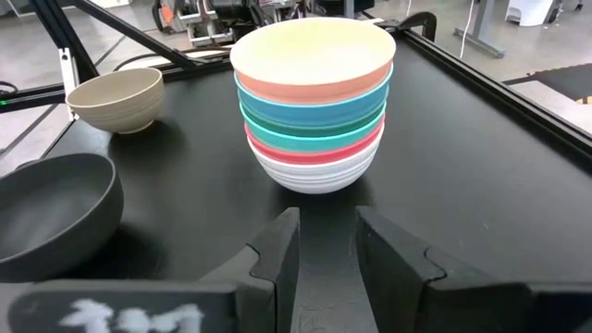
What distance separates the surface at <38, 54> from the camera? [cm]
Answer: 370.2
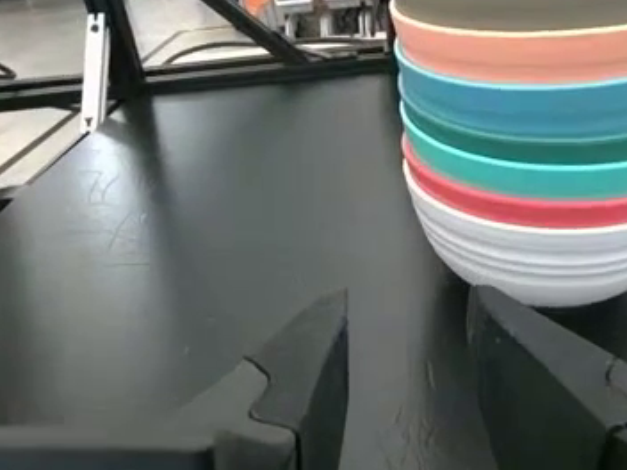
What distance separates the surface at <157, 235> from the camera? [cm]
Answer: 44.9
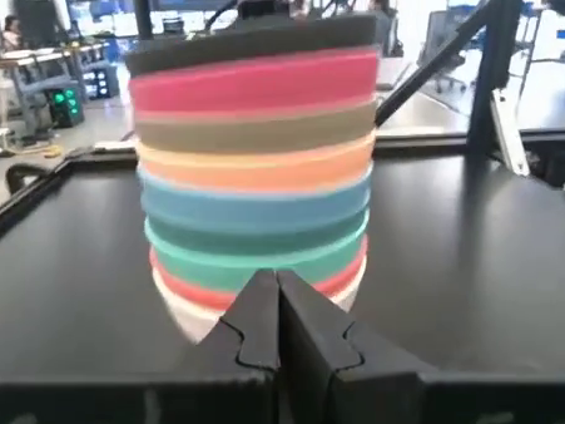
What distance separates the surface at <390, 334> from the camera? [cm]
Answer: 32.2
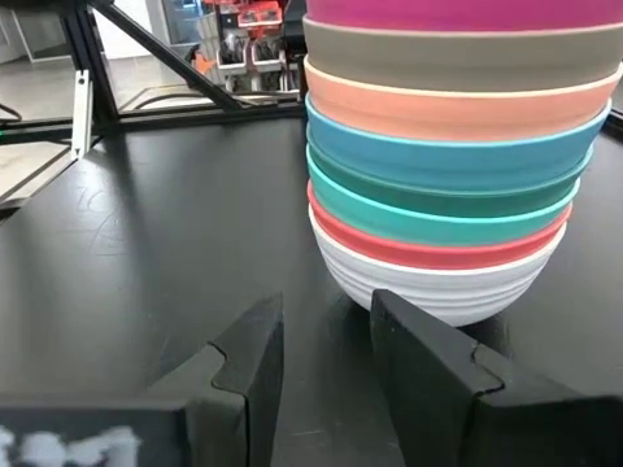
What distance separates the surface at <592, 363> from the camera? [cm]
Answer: 25.6
